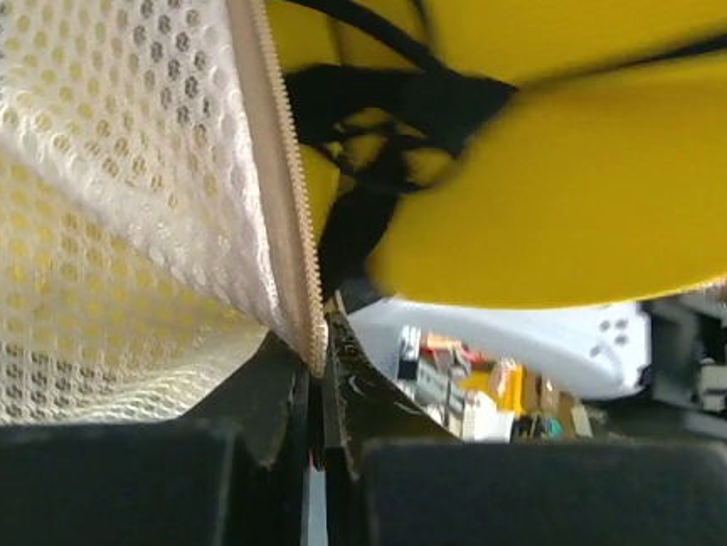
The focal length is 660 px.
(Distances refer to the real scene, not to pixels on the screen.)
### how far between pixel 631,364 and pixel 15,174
Approx. 14.9 inches.

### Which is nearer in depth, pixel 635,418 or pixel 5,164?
Pixel 5,164.

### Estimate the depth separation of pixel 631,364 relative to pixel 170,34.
Approx. 11.4 inches.

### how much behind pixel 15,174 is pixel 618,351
Approx. 10.9 inches.

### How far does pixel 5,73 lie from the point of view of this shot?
Approx. 5.2 inches.

